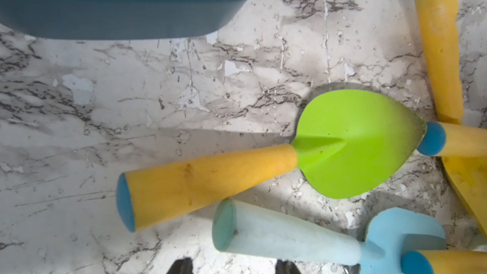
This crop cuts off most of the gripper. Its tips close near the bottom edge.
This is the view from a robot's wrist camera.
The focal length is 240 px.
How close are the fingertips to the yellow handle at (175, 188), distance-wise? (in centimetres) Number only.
4.1
